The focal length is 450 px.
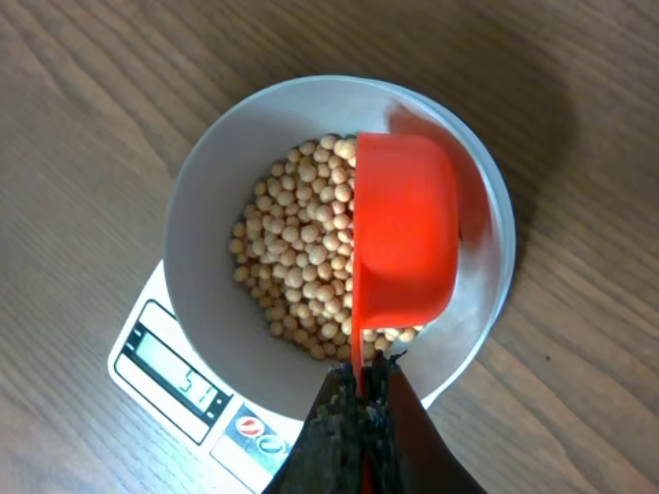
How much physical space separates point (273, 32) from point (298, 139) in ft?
0.298

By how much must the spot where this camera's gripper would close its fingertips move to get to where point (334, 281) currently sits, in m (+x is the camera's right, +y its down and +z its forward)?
(-0.003, -0.020, 0.089)

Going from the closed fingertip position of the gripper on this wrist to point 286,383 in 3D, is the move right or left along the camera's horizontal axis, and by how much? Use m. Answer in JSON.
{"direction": "left", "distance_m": 0.021}

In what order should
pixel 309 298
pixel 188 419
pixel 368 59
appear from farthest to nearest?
1. pixel 188 419
2. pixel 368 59
3. pixel 309 298

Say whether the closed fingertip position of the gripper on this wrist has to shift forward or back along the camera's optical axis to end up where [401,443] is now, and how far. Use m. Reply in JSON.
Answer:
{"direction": "back", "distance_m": 0.033}

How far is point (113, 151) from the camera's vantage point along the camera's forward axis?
0.885 ft

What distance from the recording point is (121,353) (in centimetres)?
25.5

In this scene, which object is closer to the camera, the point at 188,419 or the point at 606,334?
the point at 606,334

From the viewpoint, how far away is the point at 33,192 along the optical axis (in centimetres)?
28.6

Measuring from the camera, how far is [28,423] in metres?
0.297

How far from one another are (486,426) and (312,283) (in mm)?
121

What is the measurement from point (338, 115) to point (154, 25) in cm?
15.6

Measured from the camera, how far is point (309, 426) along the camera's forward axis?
7.5cm

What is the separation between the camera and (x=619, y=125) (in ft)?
0.652

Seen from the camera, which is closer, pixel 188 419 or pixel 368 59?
pixel 368 59

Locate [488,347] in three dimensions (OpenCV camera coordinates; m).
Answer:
(0.080, 0.051, 0.220)

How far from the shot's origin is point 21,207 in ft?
0.949

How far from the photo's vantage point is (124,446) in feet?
0.916

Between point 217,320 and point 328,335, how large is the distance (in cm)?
4.6

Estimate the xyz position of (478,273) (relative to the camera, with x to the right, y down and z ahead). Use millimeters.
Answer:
(58, 10, 170)

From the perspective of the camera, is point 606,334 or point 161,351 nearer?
point 606,334

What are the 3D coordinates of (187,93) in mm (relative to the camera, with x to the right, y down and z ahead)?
(-80, -87, 255)

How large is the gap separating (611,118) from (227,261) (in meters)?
0.188

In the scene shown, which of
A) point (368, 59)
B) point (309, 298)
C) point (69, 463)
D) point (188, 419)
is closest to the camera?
point (309, 298)

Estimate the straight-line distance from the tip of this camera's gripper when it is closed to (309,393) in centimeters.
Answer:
7.9

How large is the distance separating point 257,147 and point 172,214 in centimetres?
4.3

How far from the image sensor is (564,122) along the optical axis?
0.205 meters
